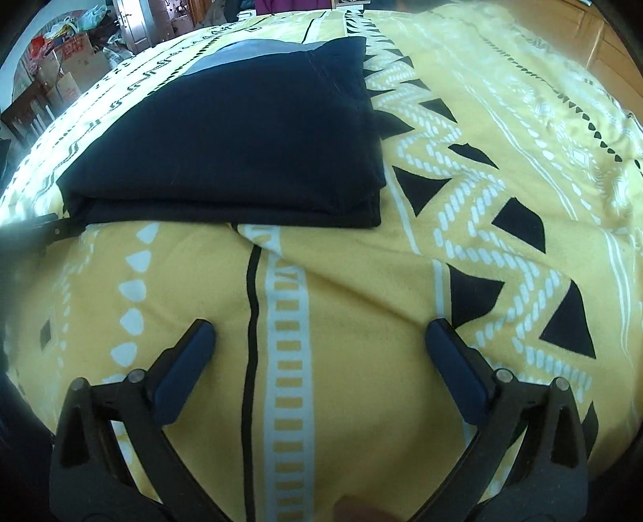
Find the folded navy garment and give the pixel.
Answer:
[240,136]

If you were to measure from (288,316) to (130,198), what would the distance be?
13.4cm

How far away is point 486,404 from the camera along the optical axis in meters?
0.055

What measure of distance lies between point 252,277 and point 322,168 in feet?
0.217

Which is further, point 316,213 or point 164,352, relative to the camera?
point 316,213

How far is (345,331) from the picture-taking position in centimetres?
10.6

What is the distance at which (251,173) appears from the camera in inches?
4.83

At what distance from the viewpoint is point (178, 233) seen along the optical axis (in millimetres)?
125

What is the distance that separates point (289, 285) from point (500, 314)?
10.7 centimetres

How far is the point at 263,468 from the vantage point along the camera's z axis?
0.251ft

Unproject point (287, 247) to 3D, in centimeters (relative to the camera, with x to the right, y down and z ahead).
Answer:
(-1.5, -0.7, 11.8)

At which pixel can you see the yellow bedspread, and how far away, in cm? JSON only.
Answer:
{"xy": [362, 300], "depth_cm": 11.0}

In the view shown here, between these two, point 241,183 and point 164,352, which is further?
point 241,183

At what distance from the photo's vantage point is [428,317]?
0.105 meters

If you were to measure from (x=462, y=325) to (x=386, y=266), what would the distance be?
0.050 m

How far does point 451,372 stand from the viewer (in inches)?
3.14

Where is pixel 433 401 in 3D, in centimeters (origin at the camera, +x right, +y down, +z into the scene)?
(5.2, 6.3, 9.1)

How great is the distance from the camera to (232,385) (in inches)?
3.67
